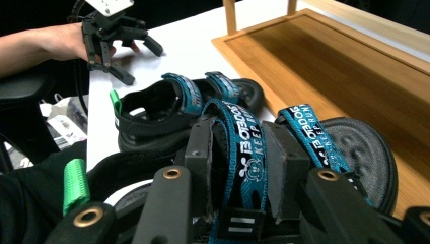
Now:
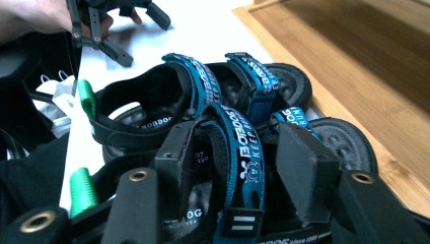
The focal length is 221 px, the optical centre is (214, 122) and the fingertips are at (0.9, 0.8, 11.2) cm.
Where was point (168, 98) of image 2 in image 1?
[165, 105]
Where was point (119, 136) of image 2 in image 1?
[135, 126]
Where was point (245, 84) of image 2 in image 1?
[218, 92]
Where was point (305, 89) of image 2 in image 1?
[259, 95]
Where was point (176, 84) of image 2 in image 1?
[171, 94]
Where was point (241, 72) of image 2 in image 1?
[215, 85]
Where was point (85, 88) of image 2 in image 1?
[115, 95]
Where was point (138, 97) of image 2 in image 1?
[144, 103]
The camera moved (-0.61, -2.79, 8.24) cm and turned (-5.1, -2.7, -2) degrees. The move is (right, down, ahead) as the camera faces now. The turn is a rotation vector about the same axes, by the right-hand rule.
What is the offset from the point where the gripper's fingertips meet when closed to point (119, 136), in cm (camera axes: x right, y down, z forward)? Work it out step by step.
Match in image 1: (135, 126)
Lens distortion: small
Corrected for the turn = (135, 126) rotated by (5.1, 2.7, 2) degrees = (147, 104)
Disparity in y = 104 - 136 = -32 px
Pixels from centre = 104 - 122 = -18 px
Depth = (focal length * move down - pixels from centre * move ahead) / disparity = (221 * (-2.79) - (-18) * 8.24) / (-32) = (-616.59 - (-148.32)) / (-32) = -468.27 / (-32) = 14.6 cm
Right of the camera = (x - centre x) * depth / focal length = (119 - 214) * 14.6 / 221 = -6.3 cm
Down from the camera = (y - centre y) * depth / focal length = (136 - 122) * 14.6 / 221 = 0.9 cm
Offset = (right, down, depth) - fingertips = (-6.3, 0.9, 14.6) - (0.9, 0.8, 11.2) = (-7.2, 0.1, 3.4) cm
Between the fingers? no
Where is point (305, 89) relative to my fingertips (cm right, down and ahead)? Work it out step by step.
Match in image 1: (259, 95)
Lens distortion: small
Corrected for the turn = (259, 95) rotated by (5.1, 2.7, 2) degrees = (272, 76)
Disparity in x = 272 - 305 = -33 px
Pixels from centre = 272 - 214 = 58 px
Depth = (focal length * move right - pixels from centre * move ahead) / disparity = (221 * (-0.61) - 58 * 8.24) / (-33) = (-134.81 - 477.92) / (-33) = -612.73 / (-33) = 18.6 cm
Right of the camera = (x - centre x) * depth / focal length = (305 - 214) * 18.6 / 221 = 7.7 cm
Down from the camera = (y - centre y) * depth / focal length = (89 - 122) * 18.6 / 221 = -2.8 cm
Offset = (right, down, depth) - fingertips = (7.7, -2.8, 18.6) - (0.9, 0.8, 11.2) = (6.8, -3.6, 7.4) cm
Between the fingers? no
